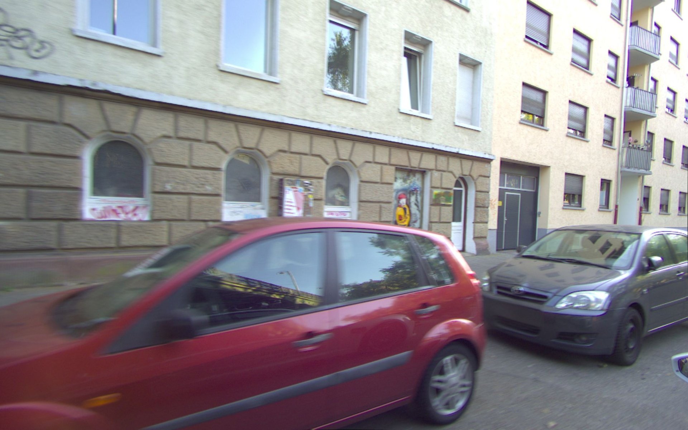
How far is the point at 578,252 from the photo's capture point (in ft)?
18.2

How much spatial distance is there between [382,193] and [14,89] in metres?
6.94

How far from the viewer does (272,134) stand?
721 cm

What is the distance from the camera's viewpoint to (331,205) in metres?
8.45

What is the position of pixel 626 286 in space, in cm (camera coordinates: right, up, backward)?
(302, -72, -381)

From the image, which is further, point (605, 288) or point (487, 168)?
point (487, 168)

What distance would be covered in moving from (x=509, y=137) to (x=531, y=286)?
9269mm

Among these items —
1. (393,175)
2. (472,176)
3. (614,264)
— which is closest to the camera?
(614,264)

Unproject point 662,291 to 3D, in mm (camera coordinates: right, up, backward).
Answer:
(3949, -892, -4420)

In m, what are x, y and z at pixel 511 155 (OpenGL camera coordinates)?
(5.64, 2.03, -12.03)

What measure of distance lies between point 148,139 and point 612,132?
19.1 metres

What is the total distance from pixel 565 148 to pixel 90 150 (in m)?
15.4

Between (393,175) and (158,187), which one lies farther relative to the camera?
(393,175)

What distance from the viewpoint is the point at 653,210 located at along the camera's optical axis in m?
19.8

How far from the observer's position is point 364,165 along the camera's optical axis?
8.56 metres

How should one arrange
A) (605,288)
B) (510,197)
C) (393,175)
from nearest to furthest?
(605,288), (393,175), (510,197)

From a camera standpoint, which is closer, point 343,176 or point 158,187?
point 158,187

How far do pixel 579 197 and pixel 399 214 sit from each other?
32.9ft

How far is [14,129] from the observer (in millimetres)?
5095

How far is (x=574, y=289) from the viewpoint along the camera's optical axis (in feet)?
12.3

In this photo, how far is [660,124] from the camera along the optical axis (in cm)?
1977

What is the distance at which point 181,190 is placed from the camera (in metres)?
6.32

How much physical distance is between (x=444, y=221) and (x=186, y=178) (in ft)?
23.0
